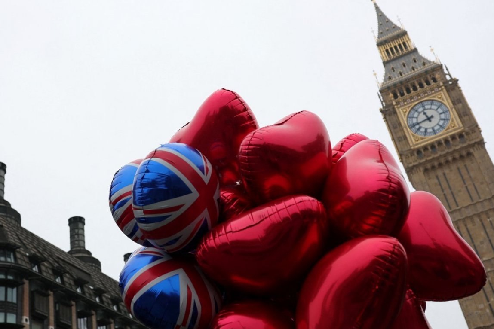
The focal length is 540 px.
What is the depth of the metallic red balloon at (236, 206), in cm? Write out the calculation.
Edges: (227, 186), (227, 220)
Real size ≈ 28.6 cm
Apparent size = 220 - 186 = 34 px
Depth = focal length * real size / apparent size = 540 * 28.6 / 34 = 454.2 cm
